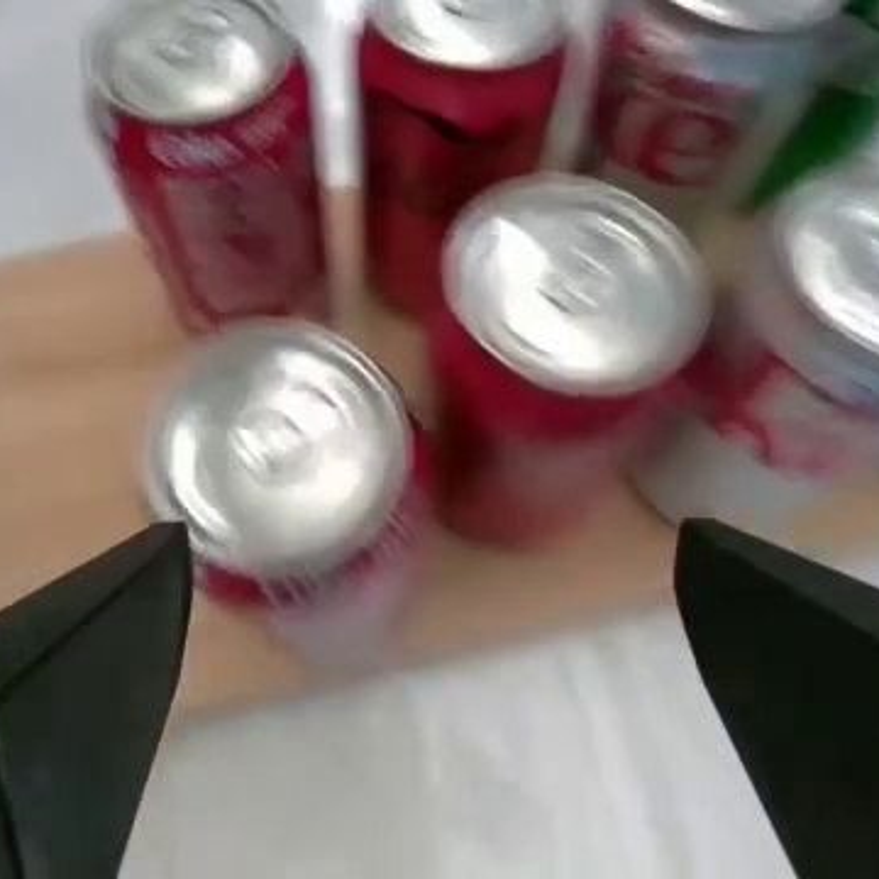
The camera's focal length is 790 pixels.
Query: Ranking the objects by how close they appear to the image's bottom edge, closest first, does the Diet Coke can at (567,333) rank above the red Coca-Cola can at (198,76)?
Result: yes
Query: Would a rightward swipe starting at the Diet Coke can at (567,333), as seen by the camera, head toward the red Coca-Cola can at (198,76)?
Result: no
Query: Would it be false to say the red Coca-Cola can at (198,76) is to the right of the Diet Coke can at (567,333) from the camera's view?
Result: yes
